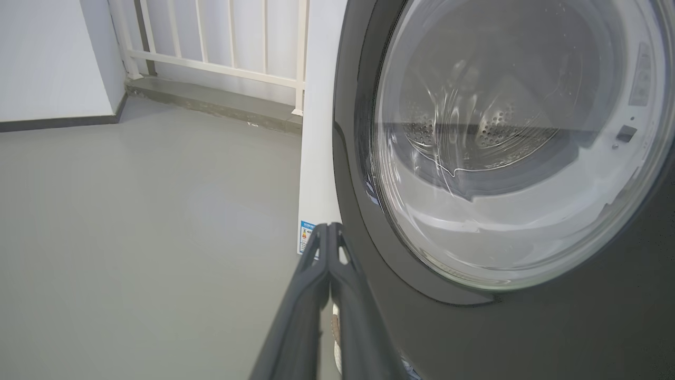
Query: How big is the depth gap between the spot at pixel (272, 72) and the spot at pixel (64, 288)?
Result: 73.6 centimeters
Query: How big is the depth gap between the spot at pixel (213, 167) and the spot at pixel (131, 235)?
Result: 29.4 centimeters
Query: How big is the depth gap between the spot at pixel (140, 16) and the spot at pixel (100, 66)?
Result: 16.3 centimeters
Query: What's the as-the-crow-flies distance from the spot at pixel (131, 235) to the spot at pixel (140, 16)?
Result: 121.1 centimeters
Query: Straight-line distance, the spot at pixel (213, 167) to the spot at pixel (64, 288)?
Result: 52.6 centimeters
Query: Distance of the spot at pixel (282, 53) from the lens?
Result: 118.8 centimeters
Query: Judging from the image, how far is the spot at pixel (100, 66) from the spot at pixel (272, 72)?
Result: 72.6 centimeters
